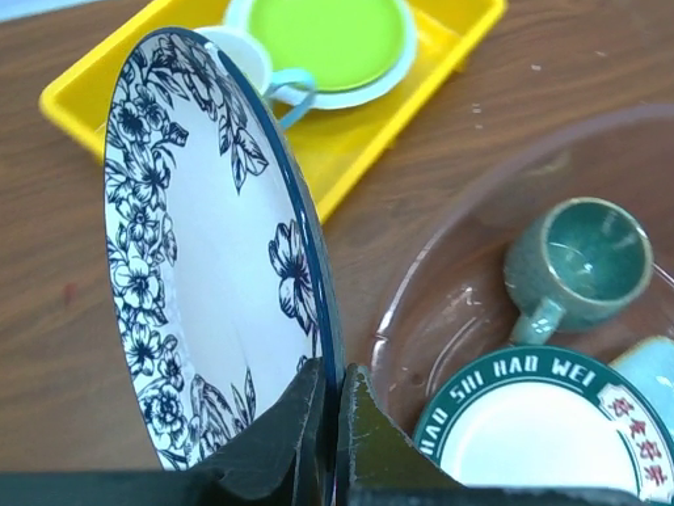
* **the dark teal mug at (580, 265) width (real) (m):** 0.12
* **nearest to cam (the blue-floral plate at (220, 274)|the yellow tray at (456, 7)):** blue-floral plate
* **the lime-green plate at (323, 20) depth (from camera) (m):** 0.49
